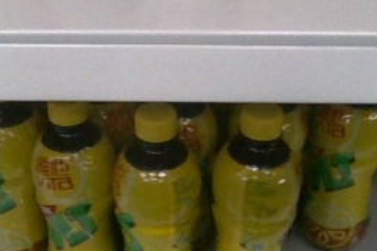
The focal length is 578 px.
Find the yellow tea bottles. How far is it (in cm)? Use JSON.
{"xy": [159, 214], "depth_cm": 41.8}
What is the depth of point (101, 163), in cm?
43.8
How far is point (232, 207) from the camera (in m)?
0.42
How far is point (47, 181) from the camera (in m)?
0.44
